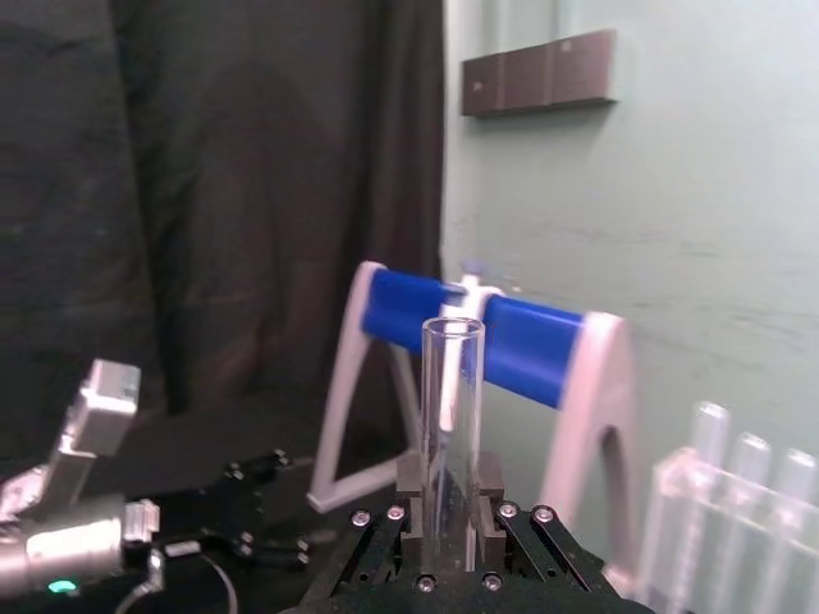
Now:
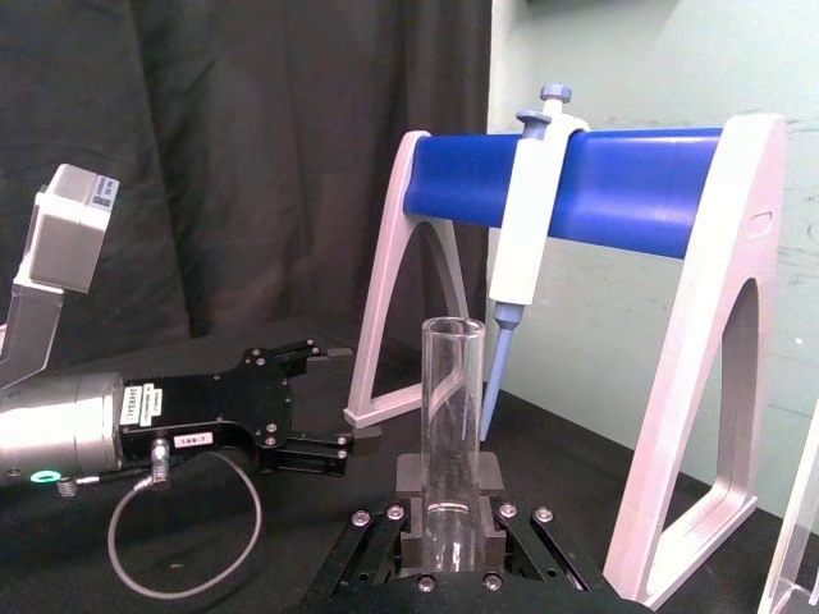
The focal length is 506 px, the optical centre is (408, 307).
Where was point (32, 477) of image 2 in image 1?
[50, 587]
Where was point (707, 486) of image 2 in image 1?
[608, 565]
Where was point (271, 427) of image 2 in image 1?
[247, 537]
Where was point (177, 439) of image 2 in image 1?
[169, 547]
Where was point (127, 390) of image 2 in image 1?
[129, 507]
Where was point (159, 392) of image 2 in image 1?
[156, 509]
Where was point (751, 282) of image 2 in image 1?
[611, 426]
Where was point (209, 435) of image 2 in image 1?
[195, 544]
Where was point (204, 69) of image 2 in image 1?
[190, 180]
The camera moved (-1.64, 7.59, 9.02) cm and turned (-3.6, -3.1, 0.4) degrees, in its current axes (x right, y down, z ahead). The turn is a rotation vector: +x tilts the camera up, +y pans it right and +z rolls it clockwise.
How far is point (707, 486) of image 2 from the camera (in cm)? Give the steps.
In image 1: (608, 565)
Lens distortion: small
Corrected for the turn = (608, 565) rotated by (3.6, 3.1, -0.4) degrees = (636, 530)
Shift in x = 636 - 707 = -71 px
Pixels from centre = 636 - 408 = 228 px
Depth = (focal length * move right - pixels from centre * move ahead) / shift = (506 * (-1.64) - 228 * 9.02) / (-71) = (-829.84 - 2056.56) / (-71) = -2886.4 / (-71) = 40.7 cm
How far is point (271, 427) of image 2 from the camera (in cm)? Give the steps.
In image 1: (247, 537)
Lens distortion: small
Corrected for the turn = (247, 537) rotated by (3.6, 3.1, -0.4) degrees = (282, 497)
Shift in y = 497 - 427 = 70 px
Pixels from centre = 497 - 307 = 190 px
Depth = (focal length * move down - pixels from centre * move ahead) / shift = (506 * 7.59 - 190 * 9.02) / 70 = (3840.54 - 1713.8) / 70 = 2126.74 / 70 = 30.4 cm
